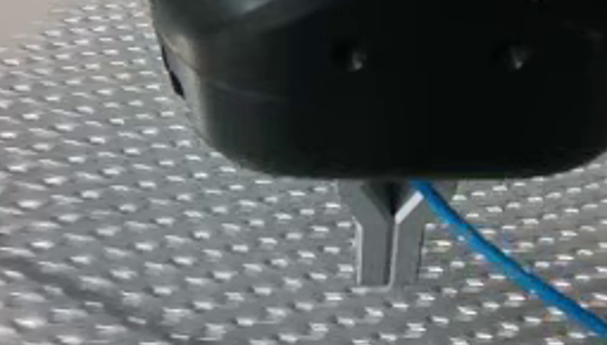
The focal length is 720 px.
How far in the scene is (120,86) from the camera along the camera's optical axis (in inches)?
17.30

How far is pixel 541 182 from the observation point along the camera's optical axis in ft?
1.368

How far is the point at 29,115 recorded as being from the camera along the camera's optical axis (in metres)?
0.406

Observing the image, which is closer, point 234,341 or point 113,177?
point 234,341

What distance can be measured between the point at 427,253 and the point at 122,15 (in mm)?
276

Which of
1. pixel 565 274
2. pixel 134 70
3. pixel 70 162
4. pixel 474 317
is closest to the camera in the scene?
pixel 474 317

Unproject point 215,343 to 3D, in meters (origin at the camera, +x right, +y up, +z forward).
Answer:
(-0.037, -0.072, 0.303)

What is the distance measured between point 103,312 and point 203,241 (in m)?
0.060

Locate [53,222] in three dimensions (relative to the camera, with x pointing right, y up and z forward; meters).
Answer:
(-0.118, -0.024, 0.348)

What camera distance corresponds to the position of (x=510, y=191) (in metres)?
0.406

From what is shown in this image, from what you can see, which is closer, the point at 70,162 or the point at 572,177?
the point at 70,162

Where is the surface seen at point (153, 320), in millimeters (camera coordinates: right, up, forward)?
(-64, -63, 309)

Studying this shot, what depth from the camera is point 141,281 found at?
1.065 ft

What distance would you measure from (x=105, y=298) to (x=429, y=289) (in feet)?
0.486

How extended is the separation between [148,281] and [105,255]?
2.7 cm

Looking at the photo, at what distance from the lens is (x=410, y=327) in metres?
0.324

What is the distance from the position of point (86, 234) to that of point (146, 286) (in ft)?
0.145

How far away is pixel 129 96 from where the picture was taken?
0.432 meters

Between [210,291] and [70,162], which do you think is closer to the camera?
[210,291]

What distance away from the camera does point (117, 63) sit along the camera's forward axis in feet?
1.502

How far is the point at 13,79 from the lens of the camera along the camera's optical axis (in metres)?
0.433

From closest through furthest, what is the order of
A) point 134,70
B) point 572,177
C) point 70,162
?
point 70,162
point 572,177
point 134,70

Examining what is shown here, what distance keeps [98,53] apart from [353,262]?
0.225 metres
